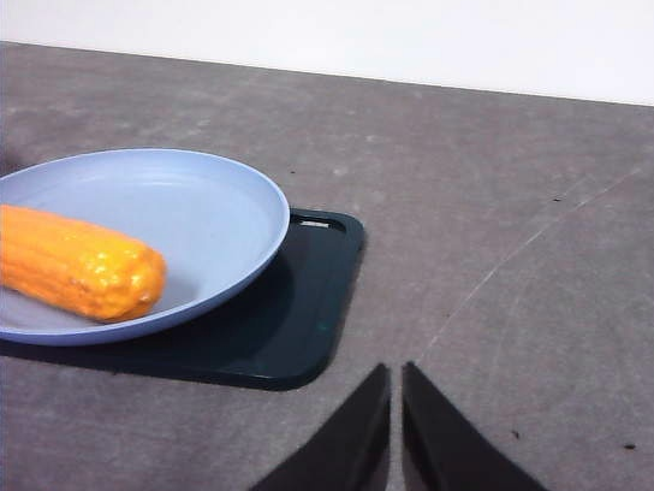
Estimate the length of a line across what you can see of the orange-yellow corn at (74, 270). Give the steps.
Physical span ≈ 4.5 cm
Edge pixels: (63, 309), (89, 222)
Span in the image = √((89 - 63)² + (309 - 222)²) = 91 px
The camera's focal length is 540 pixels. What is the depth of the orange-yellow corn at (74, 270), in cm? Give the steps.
Depth = focal length × physical span / span in the image = 540 × 4.5 / 91 = 26.7 cm
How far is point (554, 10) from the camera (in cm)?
64.1
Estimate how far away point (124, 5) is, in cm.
67.7
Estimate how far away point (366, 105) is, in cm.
62.6
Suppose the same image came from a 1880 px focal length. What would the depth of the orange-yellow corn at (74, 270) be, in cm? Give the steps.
Depth = focal length × physical span / span in the image = 1880 × 4.5 / 91 = 93.0 cm
